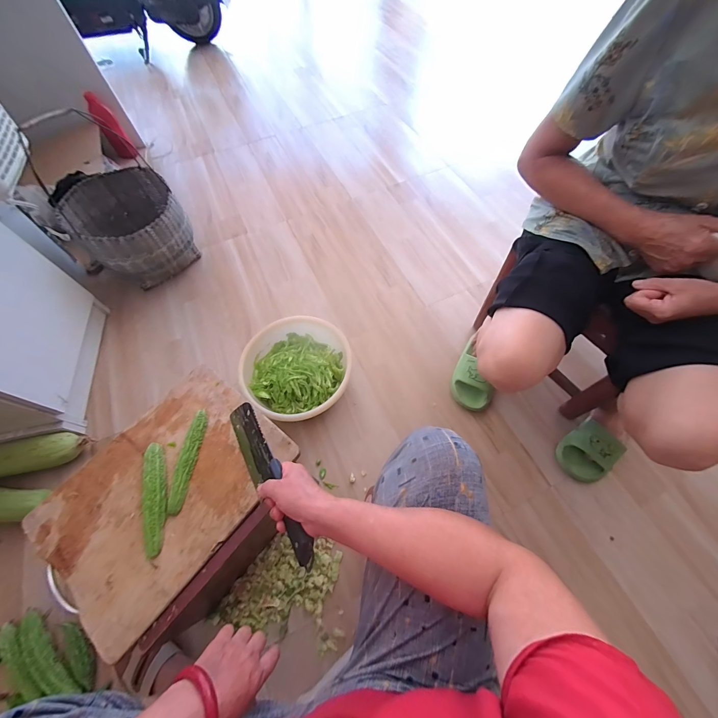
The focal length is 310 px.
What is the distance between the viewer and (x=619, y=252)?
0.530m

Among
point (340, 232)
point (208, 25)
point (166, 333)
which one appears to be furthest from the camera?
point (208, 25)

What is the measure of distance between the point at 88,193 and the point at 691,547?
1.843 metres

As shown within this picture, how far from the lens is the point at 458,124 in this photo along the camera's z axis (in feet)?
5.025

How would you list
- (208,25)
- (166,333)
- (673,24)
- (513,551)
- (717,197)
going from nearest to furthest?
(513,551)
(673,24)
(717,197)
(166,333)
(208,25)

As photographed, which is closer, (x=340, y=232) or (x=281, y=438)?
(x=281, y=438)

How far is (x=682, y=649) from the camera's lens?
1.984 feet

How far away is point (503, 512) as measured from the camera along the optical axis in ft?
2.359

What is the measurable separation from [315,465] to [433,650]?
1.559 ft

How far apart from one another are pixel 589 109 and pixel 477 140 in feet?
3.707

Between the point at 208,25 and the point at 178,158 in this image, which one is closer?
the point at 178,158

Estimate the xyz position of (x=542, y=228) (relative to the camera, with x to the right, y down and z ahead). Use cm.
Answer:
(34.1, -24.3, 57.0)

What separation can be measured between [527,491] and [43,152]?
165.4 centimetres

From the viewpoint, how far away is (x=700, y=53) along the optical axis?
360 millimetres

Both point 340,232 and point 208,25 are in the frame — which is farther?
point 208,25

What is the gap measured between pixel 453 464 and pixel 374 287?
0.750 m

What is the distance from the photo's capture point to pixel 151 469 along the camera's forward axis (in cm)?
53.6

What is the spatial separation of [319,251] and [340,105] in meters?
0.902

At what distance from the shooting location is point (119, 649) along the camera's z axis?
445 mm

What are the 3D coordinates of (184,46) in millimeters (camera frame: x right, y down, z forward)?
(-967, -1732, 1695)

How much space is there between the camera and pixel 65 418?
2.522 ft

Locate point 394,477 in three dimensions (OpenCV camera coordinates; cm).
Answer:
(4.8, 16.1, 41.9)

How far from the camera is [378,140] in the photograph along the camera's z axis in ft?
4.501
